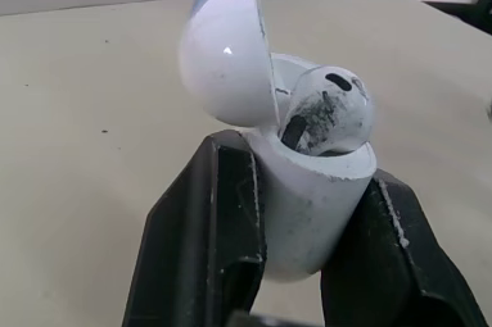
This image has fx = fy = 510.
The real-world width of the earbud near (330, 114) is close to 1.3 centimetres.
The estimated depth of the earbud near (330, 114) from the camera is 7.4 centimetres.
